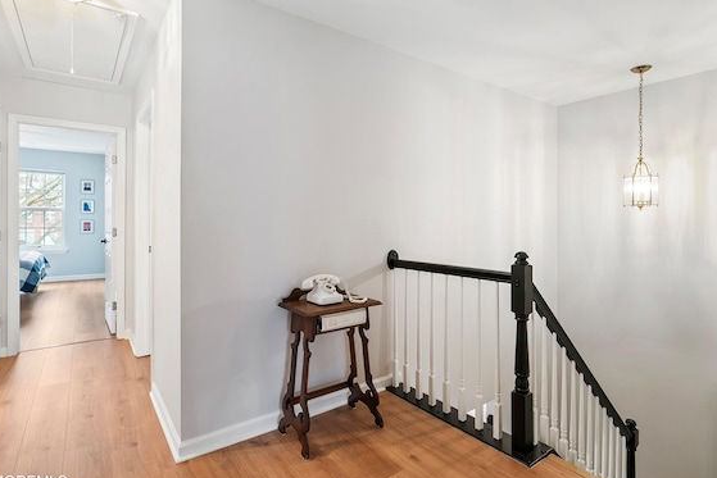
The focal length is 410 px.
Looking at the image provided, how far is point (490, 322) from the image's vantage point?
3.58m

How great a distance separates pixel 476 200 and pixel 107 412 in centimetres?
307

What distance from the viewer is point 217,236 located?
2136 millimetres

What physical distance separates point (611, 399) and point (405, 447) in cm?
290

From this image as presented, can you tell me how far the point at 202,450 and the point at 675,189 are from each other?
4167mm

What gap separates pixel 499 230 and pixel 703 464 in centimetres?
249

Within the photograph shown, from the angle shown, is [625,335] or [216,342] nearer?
[216,342]

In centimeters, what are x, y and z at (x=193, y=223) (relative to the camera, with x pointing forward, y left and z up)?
(206, 84, 8)

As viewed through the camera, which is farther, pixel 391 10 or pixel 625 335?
pixel 625 335

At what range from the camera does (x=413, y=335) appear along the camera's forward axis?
9.68 feet

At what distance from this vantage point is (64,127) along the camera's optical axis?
3.48 meters

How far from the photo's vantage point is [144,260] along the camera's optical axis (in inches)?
131

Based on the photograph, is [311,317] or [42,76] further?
[42,76]

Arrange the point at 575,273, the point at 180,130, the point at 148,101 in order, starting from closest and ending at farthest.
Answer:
the point at 180,130, the point at 148,101, the point at 575,273

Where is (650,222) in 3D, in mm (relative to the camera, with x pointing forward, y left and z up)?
(3806, -2661, 154)

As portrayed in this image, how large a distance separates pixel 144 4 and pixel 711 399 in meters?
4.97

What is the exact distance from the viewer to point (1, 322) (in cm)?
330

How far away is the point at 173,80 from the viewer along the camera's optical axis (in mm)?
2170

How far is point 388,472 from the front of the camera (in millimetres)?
1963

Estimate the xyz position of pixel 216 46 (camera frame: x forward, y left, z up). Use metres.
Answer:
(2.12, 0.75, 1.01)

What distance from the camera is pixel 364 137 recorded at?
2755 mm

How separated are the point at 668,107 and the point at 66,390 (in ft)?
17.2

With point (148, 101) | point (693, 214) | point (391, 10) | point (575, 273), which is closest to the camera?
point (391, 10)
